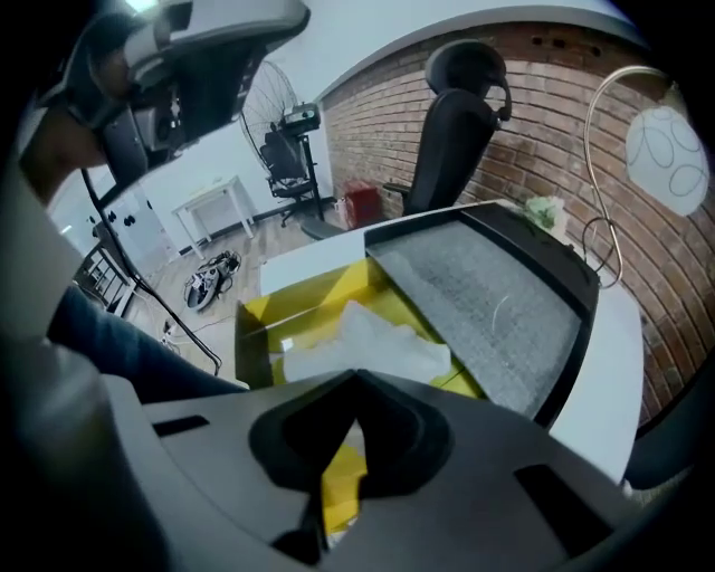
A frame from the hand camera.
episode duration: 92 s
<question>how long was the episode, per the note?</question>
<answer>92 s</answer>
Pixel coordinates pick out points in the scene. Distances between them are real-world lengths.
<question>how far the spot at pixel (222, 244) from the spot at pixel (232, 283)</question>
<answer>Best guess: 99.3 cm.</answer>
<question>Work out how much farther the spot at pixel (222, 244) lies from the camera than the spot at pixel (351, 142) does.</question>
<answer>By about 54.3 cm.</answer>
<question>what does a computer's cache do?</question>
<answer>It keeps frequently used data close at hand so it can be accessed faster.</answer>
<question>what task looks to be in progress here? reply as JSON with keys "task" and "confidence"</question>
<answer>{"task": "handling a soft white item at a yellow container on a table", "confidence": "medium"}</answer>
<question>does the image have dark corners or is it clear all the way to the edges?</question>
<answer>The corners are dark, with a rounded fisheye-style vignette around the view.</answer>
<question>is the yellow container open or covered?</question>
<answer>It's open at the top, with a white item visible inside.</answer>
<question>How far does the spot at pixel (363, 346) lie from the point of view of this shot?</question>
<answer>Estimated at 13.0 cm.</answer>
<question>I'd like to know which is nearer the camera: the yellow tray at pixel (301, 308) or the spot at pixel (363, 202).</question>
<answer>That would be the yellow tray at pixel (301, 308).</answer>
